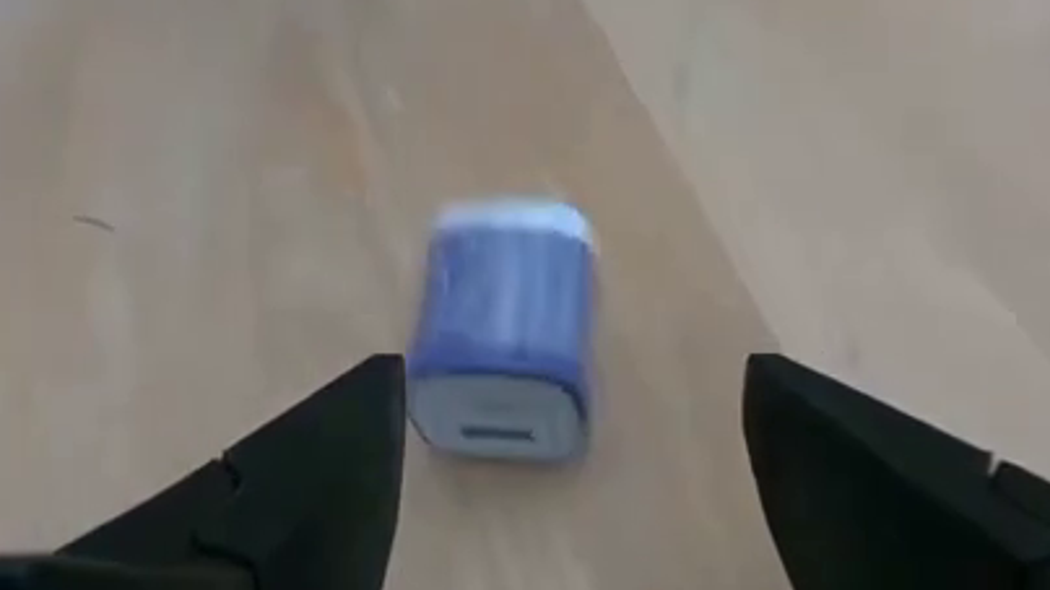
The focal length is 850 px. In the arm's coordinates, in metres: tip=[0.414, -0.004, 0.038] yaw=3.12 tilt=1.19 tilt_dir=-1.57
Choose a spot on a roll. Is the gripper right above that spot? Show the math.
Roll: pixel (502, 367)
Spot straight below the gripper: (572, 536)
Error right in the picture ≈ -0.010 m
Error up in the picture ≈ 0.012 m
Picture right, in the arm's axes = (cos(yaw), sin(yaw)) = (cos(3.12), sin(3.12)) = (-1.000, 0.022)
Picture up, in the arm's axes = (-sin(yaw), cos(yaw)) = (-0.022, -1.000)
Move = error right × picture right + error up × picture up = -0.010 × (-1.000, 0.022) + 0.012 × (-0.022, -1.000) = (0.010, -0.012) m
New position = tip + move = (0.414, -0.004) + (0.010, -0.012) = (0.424, -0.016) m
Distance to move = √(0.010² + (-0.012)²) = 0.016 m
Lined up (within 0.02 m)? 0.016 < 0.02, so yes
